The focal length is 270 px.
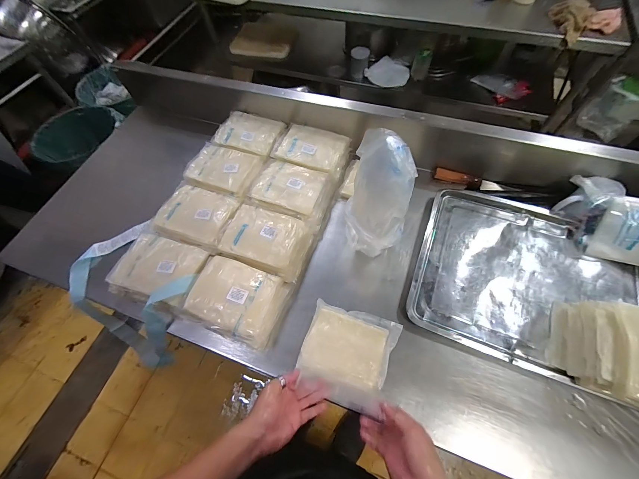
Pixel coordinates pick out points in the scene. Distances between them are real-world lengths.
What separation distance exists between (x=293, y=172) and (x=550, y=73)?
1.906m

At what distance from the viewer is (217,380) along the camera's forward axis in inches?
54.58

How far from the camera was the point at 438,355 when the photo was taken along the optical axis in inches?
22.94

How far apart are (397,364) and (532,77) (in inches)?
81.33

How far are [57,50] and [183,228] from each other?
2.144 m

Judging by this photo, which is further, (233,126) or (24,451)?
(24,451)

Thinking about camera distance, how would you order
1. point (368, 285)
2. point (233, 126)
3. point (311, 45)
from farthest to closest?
1. point (311, 45)
2. point (233, 126)
3. point (368, 285)

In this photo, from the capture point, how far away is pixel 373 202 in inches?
19.06

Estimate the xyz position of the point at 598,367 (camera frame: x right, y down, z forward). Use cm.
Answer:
(49.9, 23.0, 48.8)

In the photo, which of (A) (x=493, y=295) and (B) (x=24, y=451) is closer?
(A) (x=493, y=295)

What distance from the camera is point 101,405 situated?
1419mm

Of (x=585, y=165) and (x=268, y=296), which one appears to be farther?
(x=585, y=165)

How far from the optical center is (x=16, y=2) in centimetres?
169.3

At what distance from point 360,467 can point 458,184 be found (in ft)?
3.666

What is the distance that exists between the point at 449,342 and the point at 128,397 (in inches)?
66.88

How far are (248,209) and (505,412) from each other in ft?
2.297

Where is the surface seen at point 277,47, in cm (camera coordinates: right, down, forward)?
(-31.8, -143.1, 202.5)

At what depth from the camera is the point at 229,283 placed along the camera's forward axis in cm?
60.1

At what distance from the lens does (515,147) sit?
0.742 meters

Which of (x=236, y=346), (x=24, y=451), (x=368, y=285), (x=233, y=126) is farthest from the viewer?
(x=24, y=451)

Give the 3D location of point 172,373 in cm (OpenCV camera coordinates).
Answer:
(-76.6, 69.6, 141.5)

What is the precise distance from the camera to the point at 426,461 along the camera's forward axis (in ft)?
1.281

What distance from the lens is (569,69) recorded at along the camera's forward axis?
1596mm
